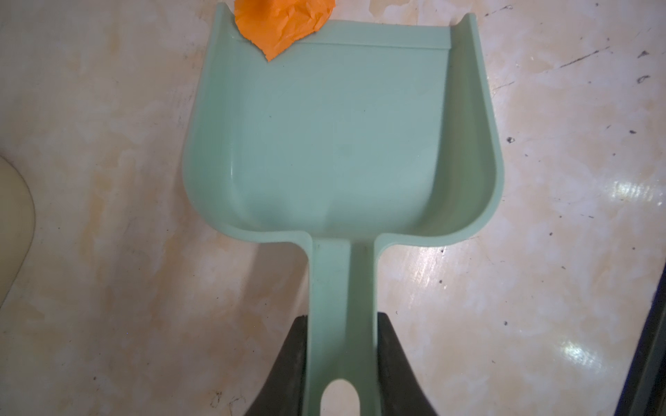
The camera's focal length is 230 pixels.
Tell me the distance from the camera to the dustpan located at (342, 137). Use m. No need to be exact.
0.14 metres
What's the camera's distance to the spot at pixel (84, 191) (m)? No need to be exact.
0.14 metres
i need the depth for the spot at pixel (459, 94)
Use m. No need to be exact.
0.13 metres
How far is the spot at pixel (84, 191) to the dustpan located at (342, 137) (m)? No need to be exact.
0.16 metres
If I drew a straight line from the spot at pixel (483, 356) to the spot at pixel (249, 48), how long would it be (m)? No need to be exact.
0.23 metres
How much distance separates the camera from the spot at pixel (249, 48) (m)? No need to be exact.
0.14 metres
